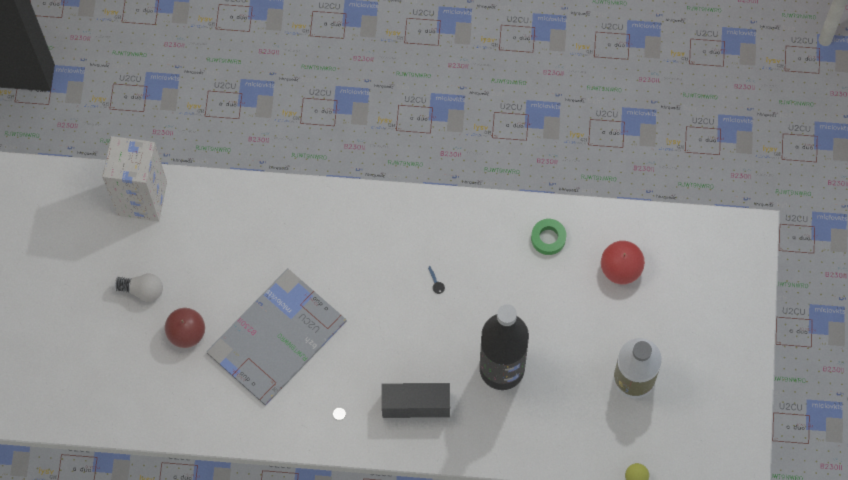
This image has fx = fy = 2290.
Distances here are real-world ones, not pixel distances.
Operator: Based on this photo, what's the distance between the spot at (567,341) and the spot at (172,310)?
Robot: About 0.67 m, straight-line.
Operator: How far apart, point to point, are the block @ (415,400) and the bottle @ (503,349)?
Robot: My estimate is 0.21 m.
Operator: How far is the ball @ (637,472) away from the book @ (276,336)?
Robot: About 0.64 m, straight-line.
Operator: How far is the bottle @ (503,349) from where the picture was taken?
Robot: It's 3.61 m away.
Operator: I'd like the distance from the camera to the book @ (276,336).
Robot: The camera is 3.83 m from the book @ (276,336).
Operator: How far is the spot at (453,140) from the spot at (140,202)?
Robot: Straight line: 1.12 m.
Operator: Determine whether the spot at (302,28) or the spot at (567,341) is closer to the camera.
Robot: The spot at (567,341) is closer.
